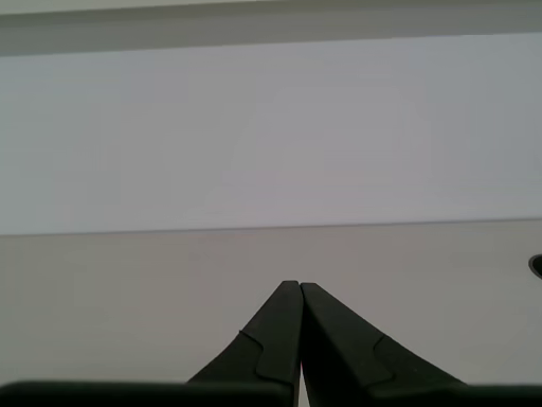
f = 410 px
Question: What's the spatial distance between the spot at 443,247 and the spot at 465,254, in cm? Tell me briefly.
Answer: Best guess: 2.7 centimeters.

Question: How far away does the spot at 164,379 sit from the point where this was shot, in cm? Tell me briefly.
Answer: 36.3 centimeters.

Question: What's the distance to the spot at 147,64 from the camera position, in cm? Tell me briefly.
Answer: Around 46.9 centimeters.

